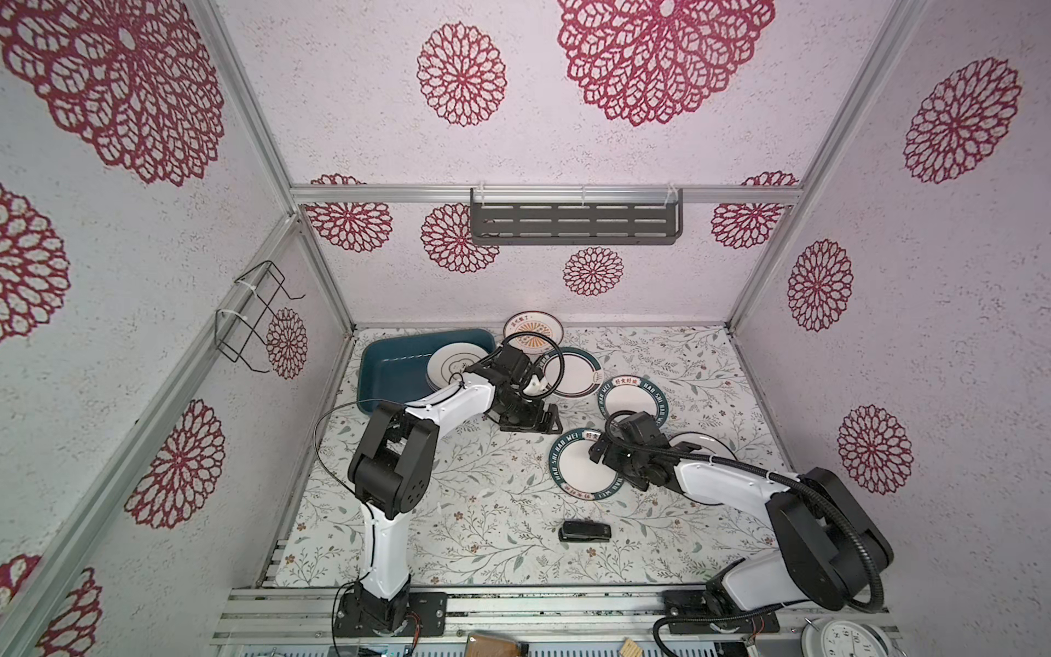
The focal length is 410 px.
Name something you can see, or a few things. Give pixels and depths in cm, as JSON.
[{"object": "black small device", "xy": [570, 530], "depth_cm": 81.8}]
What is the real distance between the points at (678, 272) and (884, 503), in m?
0.699
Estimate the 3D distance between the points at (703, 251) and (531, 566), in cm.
90.1
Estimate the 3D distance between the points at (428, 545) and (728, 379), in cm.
87.7
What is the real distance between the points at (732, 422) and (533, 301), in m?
0.637
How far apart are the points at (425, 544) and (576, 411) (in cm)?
47.0
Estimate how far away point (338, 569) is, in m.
0.809
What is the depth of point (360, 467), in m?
0.536
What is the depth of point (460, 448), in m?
0.979
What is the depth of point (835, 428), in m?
0.893
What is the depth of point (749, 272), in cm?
115.3
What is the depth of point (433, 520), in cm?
87.0
